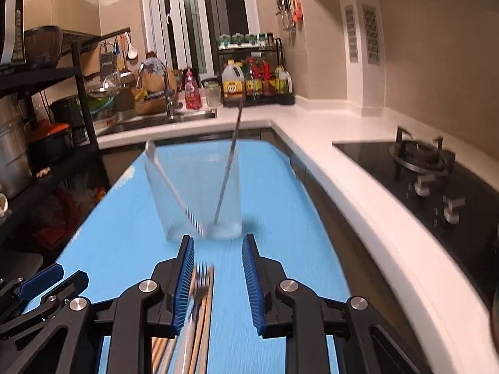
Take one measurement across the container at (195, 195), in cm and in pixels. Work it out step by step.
Physical size ≈ 14.6 cm
Opposite edges: (150, 193), (240, 187)
Apparent size = √((240 − 150)² + (193 − 187)²) = 90 px
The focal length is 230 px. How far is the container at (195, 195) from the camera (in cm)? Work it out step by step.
Distance = focal length × physical size / apparent size = 230 × 14.6 / 90 = 37.3 cm
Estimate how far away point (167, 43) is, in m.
1.378
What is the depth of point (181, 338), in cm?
23.1
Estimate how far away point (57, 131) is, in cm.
73.4
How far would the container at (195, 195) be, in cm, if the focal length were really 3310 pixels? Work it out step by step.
Distance = focal length × physical size / apparent size = 3310 × 14.6 / 90 = 537.0 cm
